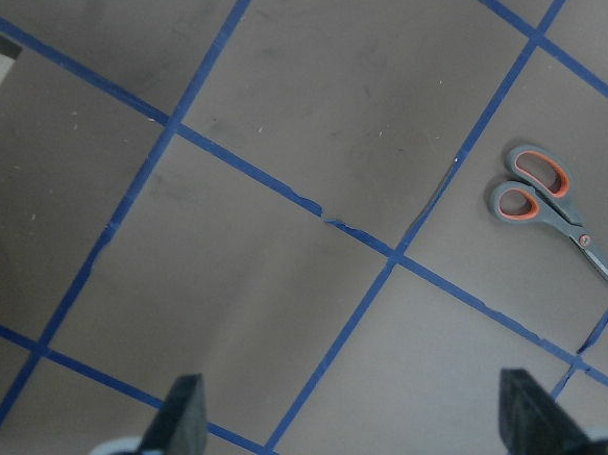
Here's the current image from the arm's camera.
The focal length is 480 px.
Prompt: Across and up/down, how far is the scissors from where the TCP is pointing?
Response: That's 21.7 cm right and 2.6 cm up.

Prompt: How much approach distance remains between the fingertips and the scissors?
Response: Close to 31.7 cm.

